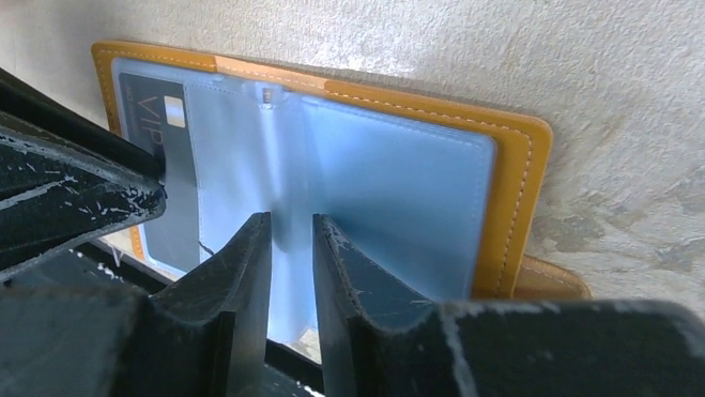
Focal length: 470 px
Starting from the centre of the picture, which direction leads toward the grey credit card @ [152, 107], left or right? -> left
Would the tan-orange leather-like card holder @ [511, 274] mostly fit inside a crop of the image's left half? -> no
